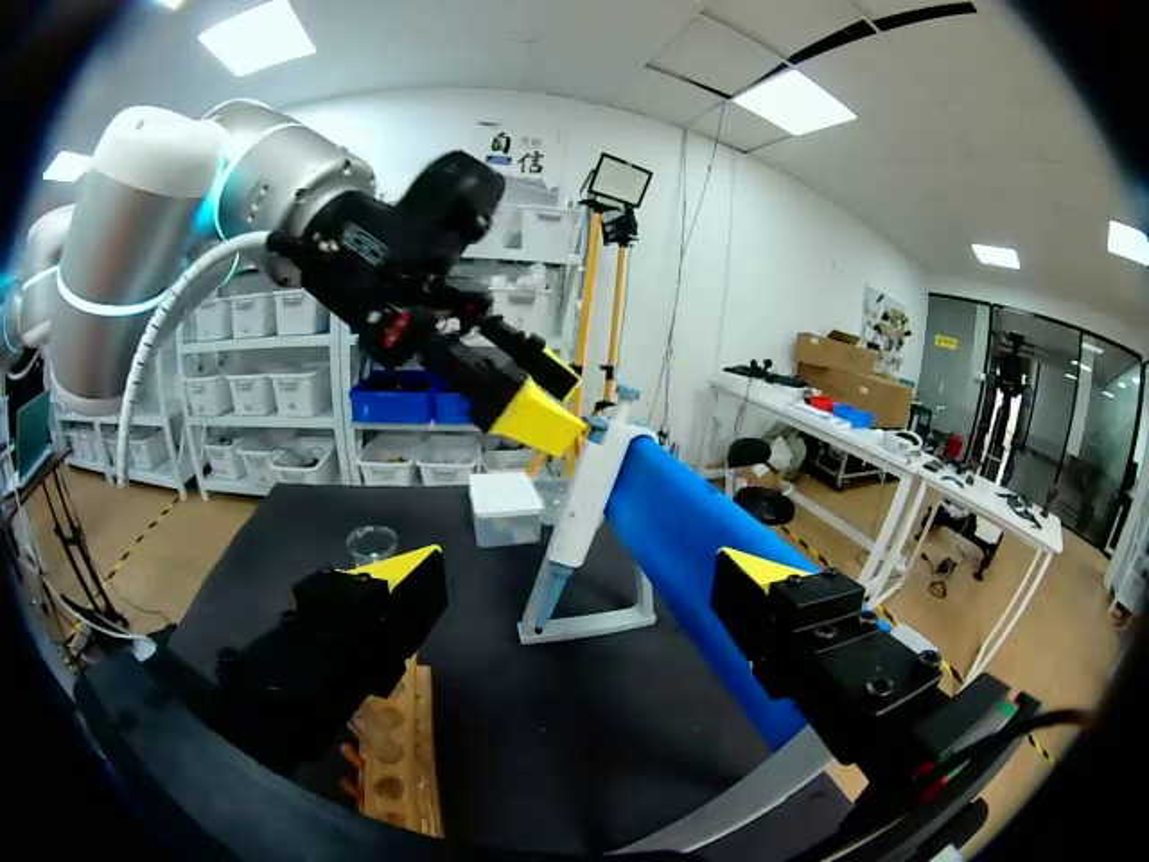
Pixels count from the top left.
### Is the white box at pixel (505, 498)'s width under 200 mm? Return a boolean.
True

